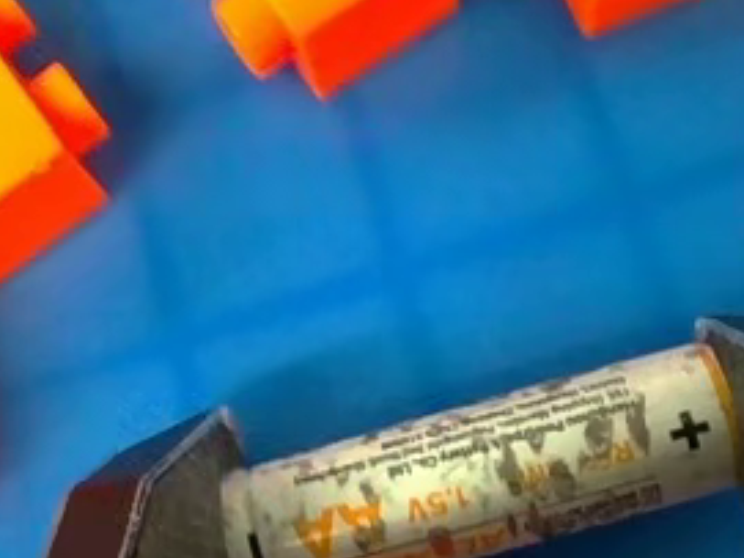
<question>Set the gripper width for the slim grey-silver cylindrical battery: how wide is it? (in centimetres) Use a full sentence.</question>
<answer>A grasp on the slim grey-silver cylindrical battery requires a jaw opening of about 1.3 cm.</answer>
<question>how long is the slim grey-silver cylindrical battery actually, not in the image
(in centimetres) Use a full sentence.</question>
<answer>In real life, the slim grey-silver cylindrical battery is about 4.6 cm long.</answer>
